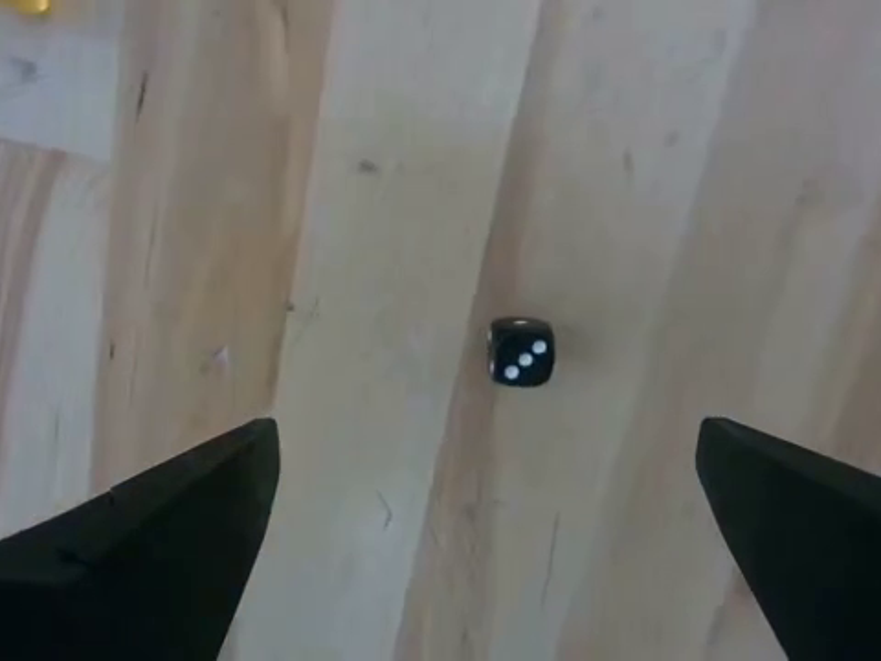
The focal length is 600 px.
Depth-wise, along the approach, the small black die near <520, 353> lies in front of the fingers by 2.9 cm.
